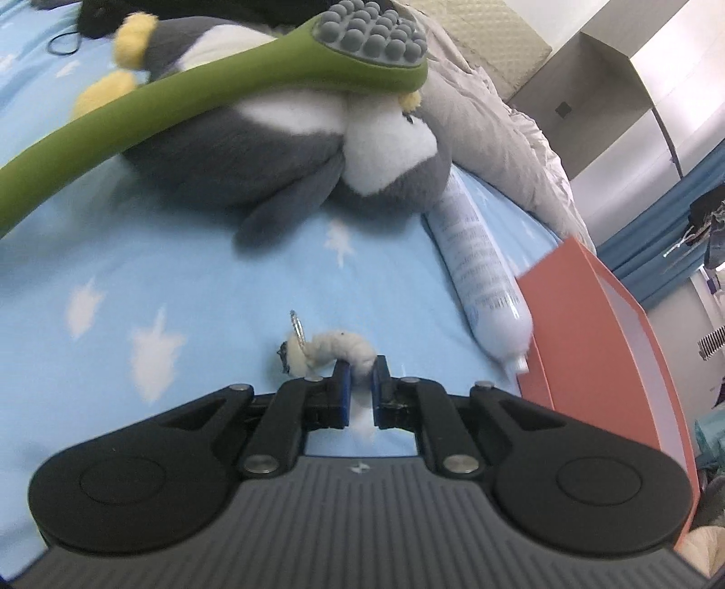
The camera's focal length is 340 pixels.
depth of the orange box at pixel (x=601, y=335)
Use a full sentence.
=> Looking through the camera, the orange box at pixel (x=601, y=335) is about 0.247 m away.
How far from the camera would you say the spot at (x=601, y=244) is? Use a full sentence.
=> The distance between the lens and the spot at (x=601, y=244) is 2.028 m.
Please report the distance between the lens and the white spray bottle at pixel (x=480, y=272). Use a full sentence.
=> Seen from the camera, the white spray bottle at pixel (x=480, y=272) lies at a depth of 0.302 m.
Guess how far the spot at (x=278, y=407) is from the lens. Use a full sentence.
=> Measured from the camera, the spot at (x=278, y=407) is 0.086 m away.
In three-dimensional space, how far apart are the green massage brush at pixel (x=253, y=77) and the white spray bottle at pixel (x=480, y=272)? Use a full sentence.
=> From the green massage brush at pixel (x=253, y=77) to the white spray bottle at pixel (x=480, y=272) it is 0.247 m.
